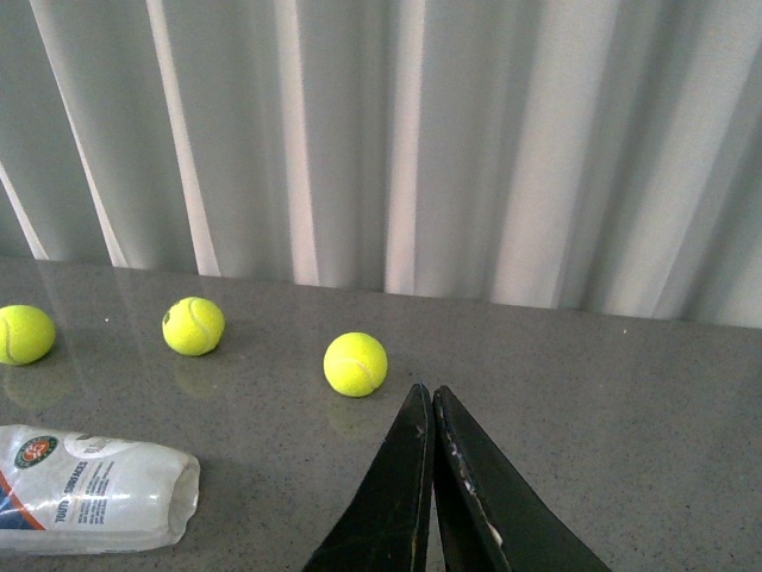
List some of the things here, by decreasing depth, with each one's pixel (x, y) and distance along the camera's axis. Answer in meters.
yellow tennis ball: [194, 325]; 0.532 m
yellow tennis ball: [26, 333]; 0.507 m
yellow tennis ball: [355, 364]; 0.483 m
clear plastic tube: [62, 492]; 0.326 m

